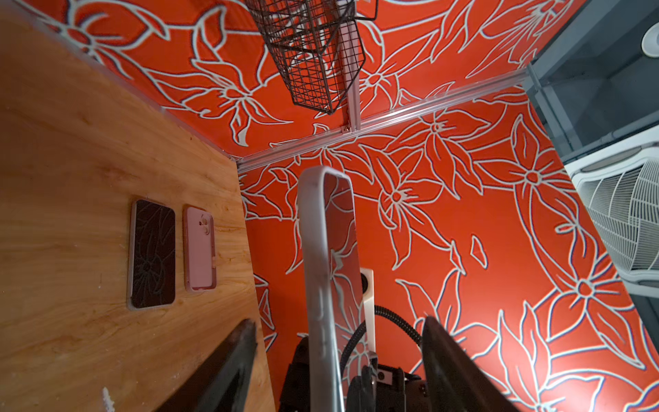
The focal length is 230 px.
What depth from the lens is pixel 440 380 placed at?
8.1 centimetres

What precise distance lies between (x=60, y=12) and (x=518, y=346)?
1.057 m

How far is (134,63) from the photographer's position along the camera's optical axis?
0.387 metres

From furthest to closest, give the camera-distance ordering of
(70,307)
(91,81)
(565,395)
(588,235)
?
(588,235) → (565,395) → (91,81) → (70,307)

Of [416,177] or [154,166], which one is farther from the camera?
[416,177]

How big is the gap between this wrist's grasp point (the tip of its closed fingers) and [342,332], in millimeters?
13

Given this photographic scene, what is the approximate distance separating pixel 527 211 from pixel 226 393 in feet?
2.694

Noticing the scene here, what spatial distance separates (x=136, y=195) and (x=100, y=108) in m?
0.122

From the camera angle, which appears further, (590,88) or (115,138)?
(590,88)

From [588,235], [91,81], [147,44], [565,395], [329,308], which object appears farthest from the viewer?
[588,235]

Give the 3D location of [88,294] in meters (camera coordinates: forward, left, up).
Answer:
(0.259, 0.277, -0.101)

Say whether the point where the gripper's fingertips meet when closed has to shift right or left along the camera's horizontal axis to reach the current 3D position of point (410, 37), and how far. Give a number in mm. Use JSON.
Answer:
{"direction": "right", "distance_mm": 160}

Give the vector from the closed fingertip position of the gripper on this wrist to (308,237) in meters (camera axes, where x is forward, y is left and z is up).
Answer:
(0.006, 0.011, 0.035)

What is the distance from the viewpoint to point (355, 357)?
0.412 feet

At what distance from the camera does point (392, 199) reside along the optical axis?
711mm

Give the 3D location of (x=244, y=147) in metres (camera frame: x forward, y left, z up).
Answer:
(0.715, 0.279, 0.146)

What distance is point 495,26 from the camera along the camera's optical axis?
52.3cm

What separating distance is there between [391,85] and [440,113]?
8.98 inches

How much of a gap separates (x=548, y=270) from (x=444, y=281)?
27.0cm

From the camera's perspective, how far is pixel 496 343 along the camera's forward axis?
604mm

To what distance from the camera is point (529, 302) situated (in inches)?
24.06

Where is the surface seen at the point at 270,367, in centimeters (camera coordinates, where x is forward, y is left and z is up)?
(66.4, 18.5, -45.5)

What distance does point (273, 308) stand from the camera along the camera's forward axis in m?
0.695

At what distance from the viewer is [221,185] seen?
1.951ft

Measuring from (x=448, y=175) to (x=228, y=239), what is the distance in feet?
2.102

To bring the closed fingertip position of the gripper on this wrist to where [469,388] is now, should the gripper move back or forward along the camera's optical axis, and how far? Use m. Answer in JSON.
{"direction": "back", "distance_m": 0.030}

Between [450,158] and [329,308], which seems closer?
[329,308]
